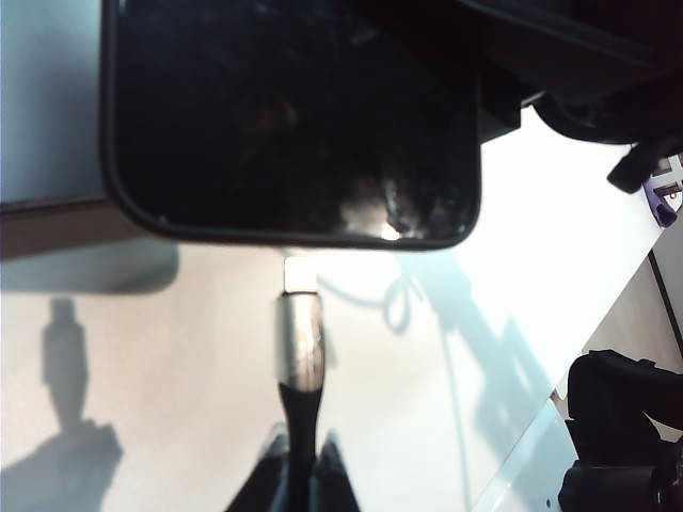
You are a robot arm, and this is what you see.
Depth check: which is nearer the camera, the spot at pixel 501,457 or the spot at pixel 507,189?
The spot at pixel 501,457.
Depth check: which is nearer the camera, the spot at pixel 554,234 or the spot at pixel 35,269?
The spot at pixel 35,269.
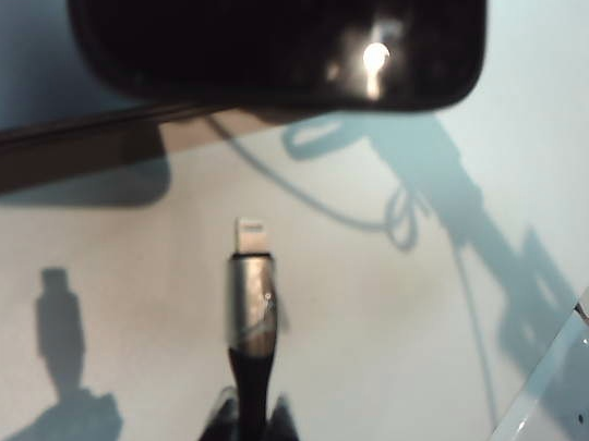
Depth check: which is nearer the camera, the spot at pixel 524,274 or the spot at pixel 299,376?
The spot at pixel 299,376.
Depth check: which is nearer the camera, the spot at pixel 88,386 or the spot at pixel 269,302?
The spot at pixel 269,302.
